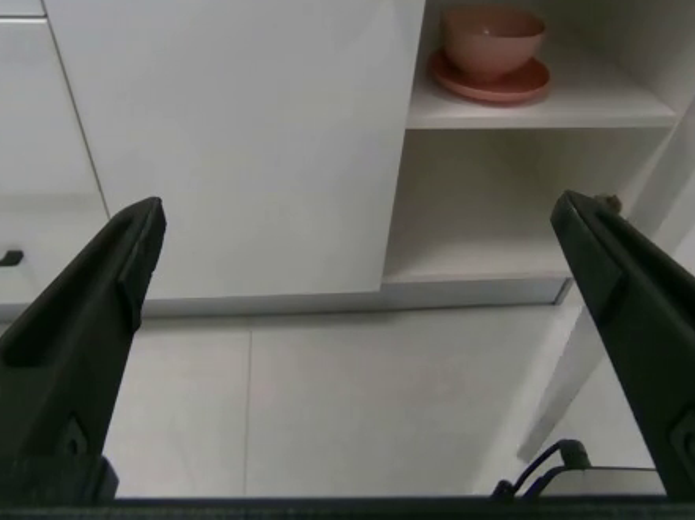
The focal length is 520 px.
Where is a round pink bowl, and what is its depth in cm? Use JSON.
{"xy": [497, 22], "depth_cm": 76.4}
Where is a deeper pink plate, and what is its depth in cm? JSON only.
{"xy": [519, 87], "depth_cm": 69.8}
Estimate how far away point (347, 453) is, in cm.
74.9
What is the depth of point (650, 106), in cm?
70.5
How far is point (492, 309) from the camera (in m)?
0.947
